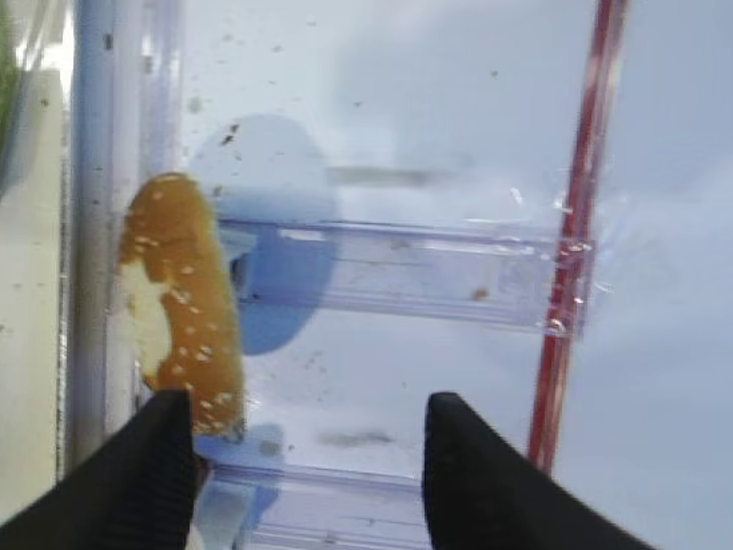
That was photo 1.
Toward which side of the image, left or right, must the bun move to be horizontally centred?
Right

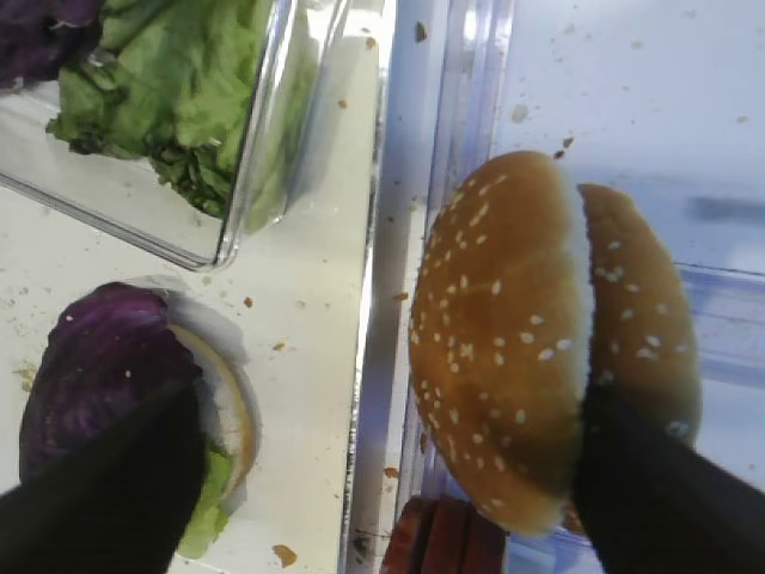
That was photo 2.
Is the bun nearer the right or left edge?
Right

